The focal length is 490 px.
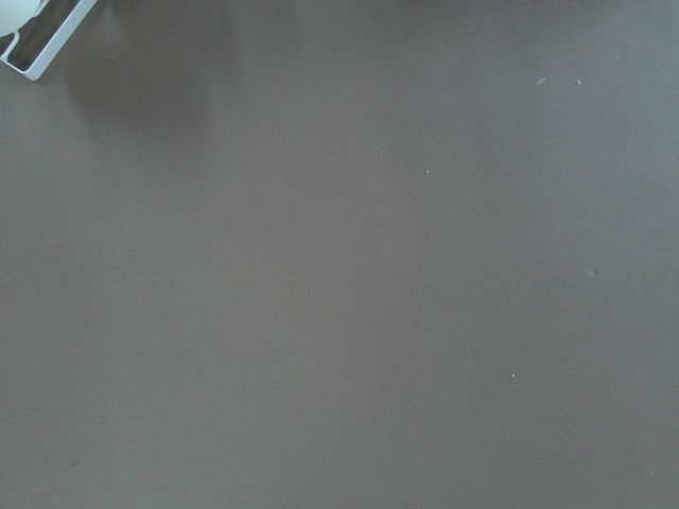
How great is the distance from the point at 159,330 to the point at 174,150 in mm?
148

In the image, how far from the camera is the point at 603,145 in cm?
41.7

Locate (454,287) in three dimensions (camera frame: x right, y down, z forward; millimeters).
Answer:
(93, 25, 402)

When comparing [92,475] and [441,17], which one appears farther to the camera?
[441,17]

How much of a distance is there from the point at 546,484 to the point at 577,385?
8.1 cm

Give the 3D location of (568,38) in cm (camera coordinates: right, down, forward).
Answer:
(19.7, -18.9, 42.5)

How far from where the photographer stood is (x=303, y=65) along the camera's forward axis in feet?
1.368

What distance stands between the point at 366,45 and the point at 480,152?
133mm

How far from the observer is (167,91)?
0.412m

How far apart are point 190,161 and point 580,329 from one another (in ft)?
1.141

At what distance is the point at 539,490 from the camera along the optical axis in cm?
38.9

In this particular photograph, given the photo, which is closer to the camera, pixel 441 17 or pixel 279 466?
pixel 279 466

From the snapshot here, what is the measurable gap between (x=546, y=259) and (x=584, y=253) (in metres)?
0.032

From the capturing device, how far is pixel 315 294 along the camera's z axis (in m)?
0.399

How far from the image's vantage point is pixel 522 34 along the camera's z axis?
0.424 metres

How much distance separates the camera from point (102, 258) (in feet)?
1.305

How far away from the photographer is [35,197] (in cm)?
40.1

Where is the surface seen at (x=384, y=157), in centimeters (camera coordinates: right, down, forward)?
(3.7, -8.3, 41.1)

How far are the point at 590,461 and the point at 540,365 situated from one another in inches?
3.34

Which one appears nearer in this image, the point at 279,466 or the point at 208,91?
the point at 279,466

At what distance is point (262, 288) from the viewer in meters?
0.399
